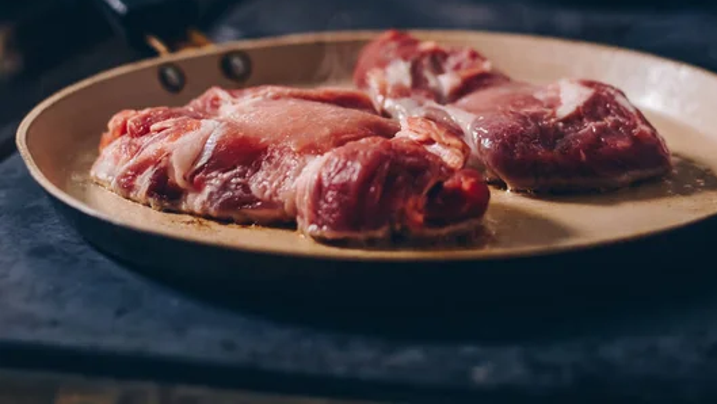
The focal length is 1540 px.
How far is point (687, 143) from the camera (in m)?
0.594
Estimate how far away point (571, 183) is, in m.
0.540
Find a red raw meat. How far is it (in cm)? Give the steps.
Pixel: (294, 164)
Opposite edges: (102, 143), (487, 189)
Apparent size = sqrt((487 - 102)^2 + (189 - 143)^2) = 388 px
Actual size ≈ 13.0 cm
Distance from the camera = focal length * actual size / apparent size = 1540 * 13.0 / 388 = 51.6 cm
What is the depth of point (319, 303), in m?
0.466
